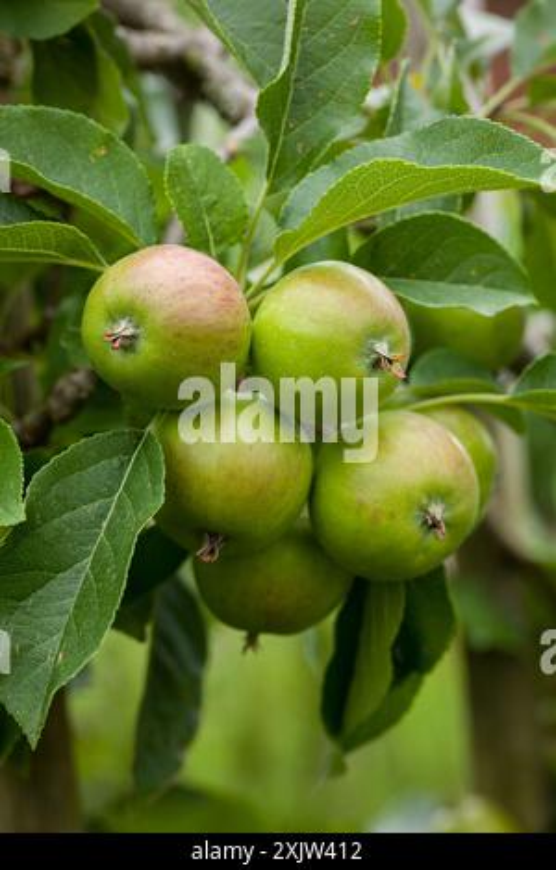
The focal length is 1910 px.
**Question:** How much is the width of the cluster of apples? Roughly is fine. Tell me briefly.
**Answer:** Measured across, the cluster of apples comes to 13 cm.

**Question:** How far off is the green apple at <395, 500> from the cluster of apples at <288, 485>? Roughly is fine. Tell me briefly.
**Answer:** Straight-line distance, the cluster of apples at <288, 485> to the green apple at <395, 500>: 4 cm.

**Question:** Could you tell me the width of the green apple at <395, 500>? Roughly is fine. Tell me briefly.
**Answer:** Measured across, the green apple at <395, 500> comes to 5 cm.

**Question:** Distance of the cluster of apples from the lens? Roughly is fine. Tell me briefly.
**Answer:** The range from the camera to the cluster of apples is 58 cm.

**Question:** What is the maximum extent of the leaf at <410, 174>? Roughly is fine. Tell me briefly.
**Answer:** The longest visible dimension of the leaf at <410, 174> is 8 cm.

